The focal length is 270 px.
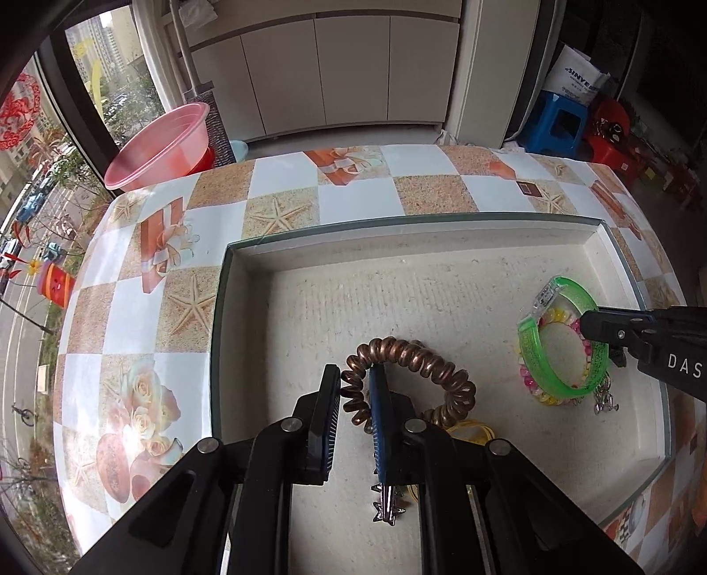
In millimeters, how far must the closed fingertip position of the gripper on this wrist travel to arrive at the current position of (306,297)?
59

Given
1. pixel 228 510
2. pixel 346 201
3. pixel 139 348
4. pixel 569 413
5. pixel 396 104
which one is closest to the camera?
pixel 228 510

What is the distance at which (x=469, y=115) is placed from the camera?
2.990ft

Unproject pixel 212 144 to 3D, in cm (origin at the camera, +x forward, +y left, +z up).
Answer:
(86.4, 58.7, 64.6)

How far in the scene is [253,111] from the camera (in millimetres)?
931

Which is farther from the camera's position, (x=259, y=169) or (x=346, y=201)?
(x=259, y=169)

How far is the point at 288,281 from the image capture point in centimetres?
17.0

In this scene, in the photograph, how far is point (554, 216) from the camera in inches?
5.95

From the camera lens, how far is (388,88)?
0.908 m

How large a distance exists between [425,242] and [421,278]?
2.3cm

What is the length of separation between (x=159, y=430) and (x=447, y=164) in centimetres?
31.4

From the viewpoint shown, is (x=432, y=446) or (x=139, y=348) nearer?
(x=432, y=446)

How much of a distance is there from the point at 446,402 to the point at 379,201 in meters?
0.152

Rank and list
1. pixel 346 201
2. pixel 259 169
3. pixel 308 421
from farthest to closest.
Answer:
pixel 259 169
pixel 346 201
pixel 308 421

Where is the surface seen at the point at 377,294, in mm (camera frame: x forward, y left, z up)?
(164, -13, 5)

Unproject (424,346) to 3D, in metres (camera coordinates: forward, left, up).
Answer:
(0.148, -0.038, -0.025)

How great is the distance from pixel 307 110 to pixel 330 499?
131.3 cm

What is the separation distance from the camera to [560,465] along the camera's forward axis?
0.110 meters

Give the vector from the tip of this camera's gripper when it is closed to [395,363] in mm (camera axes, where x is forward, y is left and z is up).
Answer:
(14, -21, 2)

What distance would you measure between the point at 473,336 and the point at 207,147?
86.1cm

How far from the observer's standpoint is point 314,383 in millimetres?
142

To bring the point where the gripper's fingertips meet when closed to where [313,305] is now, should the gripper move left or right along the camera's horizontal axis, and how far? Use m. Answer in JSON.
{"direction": "left", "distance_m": 0.025}

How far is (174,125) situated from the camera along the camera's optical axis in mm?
623

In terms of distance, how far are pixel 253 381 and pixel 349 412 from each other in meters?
0.057

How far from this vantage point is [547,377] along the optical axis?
113 mm

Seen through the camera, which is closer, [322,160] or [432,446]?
[432,446]

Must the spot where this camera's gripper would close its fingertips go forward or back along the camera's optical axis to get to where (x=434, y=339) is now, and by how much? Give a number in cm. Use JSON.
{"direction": "forward", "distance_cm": 1.9}
